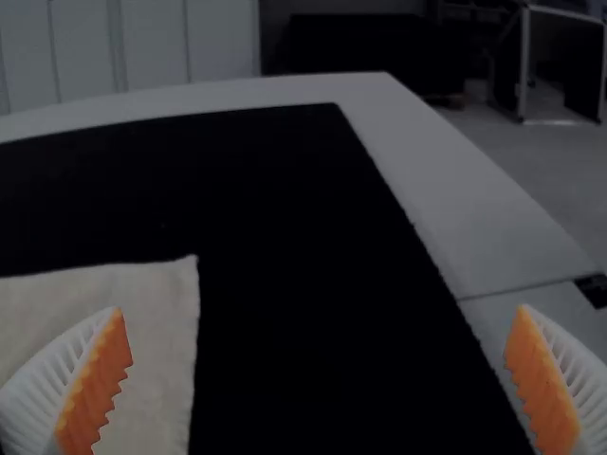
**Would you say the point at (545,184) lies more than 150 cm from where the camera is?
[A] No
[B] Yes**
B

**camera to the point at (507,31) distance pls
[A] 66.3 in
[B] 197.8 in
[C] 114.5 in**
C

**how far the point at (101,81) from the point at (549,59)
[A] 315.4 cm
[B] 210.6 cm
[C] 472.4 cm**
A

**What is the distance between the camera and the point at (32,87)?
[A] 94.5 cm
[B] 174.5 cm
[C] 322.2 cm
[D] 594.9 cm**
C

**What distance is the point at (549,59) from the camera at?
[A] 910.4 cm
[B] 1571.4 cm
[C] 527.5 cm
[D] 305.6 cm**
D

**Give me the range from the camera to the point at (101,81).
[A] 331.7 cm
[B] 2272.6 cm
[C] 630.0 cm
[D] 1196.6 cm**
A

